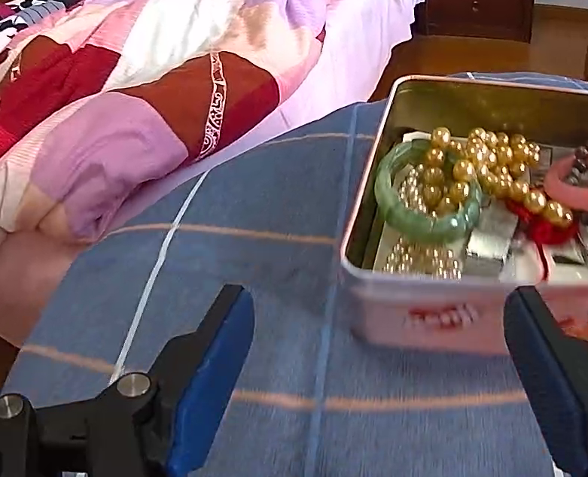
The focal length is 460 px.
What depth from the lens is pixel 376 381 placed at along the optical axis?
0.182 meters

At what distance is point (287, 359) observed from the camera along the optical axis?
0.641 feet

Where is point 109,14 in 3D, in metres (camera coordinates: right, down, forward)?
(-0.364, -0.397, 0.748)

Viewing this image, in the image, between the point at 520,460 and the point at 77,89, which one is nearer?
the point at 520,460

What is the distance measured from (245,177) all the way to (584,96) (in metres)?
0.210

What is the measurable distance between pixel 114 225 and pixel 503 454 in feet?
1.540

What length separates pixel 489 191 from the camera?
220mm

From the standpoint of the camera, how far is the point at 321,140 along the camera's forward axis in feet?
0.972

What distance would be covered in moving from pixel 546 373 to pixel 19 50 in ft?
3.029

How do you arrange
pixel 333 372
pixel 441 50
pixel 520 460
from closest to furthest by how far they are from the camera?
1. pixel 520 460
2. pixel 333 372
3. pixel 441 50

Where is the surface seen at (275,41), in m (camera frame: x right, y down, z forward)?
(-0.036, -0.297, 0.661)

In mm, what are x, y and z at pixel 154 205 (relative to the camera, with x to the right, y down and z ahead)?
(-85, -18, 272)

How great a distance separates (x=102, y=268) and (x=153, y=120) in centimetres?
30.6

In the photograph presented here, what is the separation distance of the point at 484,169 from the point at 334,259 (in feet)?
0.298

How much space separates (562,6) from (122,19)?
216.0cm

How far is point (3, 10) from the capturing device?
1.401 m

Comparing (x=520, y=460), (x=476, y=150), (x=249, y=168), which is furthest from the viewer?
(x=249, y=168)

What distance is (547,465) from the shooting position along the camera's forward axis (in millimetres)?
138

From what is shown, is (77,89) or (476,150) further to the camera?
(77,89)

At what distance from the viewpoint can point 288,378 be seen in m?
0.189

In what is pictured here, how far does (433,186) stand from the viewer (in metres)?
0.229

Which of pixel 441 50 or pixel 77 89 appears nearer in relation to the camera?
pixel 77 89

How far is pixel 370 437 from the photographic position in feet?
0.541
